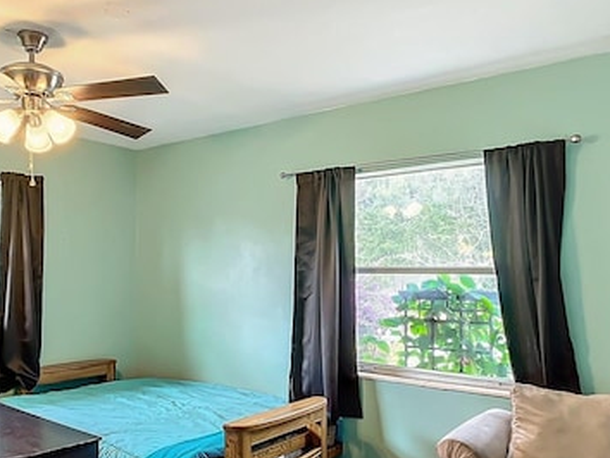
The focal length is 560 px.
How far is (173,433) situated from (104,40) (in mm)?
2065

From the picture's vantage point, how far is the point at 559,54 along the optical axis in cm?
303

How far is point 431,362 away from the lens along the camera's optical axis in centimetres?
345

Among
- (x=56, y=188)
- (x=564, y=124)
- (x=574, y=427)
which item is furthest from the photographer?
(x=56, y=188)

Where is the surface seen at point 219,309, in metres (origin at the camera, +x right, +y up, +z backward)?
(-0.68, -0.63, -4.31)

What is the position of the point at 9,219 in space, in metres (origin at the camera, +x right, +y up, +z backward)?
(-2.14, 0.07, -3.78)

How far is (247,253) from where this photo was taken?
419 centimetres

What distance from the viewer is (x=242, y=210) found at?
4.24 m

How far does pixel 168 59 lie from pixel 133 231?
92.3 inches

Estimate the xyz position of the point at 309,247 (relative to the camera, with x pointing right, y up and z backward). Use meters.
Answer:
(0.01, -0.13, -3.76)

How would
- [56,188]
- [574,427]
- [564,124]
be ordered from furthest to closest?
[56,188]
[564,124]
[574,427]

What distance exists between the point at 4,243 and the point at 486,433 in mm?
3281

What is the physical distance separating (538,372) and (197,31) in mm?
2385

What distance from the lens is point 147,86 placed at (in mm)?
2249

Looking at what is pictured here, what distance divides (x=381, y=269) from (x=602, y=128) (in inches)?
54.2

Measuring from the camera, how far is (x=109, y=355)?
4.52m

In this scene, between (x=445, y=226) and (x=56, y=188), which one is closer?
(x=445, y=226)

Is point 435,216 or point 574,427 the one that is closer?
point 574,427

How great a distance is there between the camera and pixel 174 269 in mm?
4603

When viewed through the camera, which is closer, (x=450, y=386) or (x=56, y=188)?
(x=450, y=386)

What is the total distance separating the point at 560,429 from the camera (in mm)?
2618

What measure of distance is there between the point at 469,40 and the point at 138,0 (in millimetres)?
1547

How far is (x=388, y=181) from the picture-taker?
370 cm
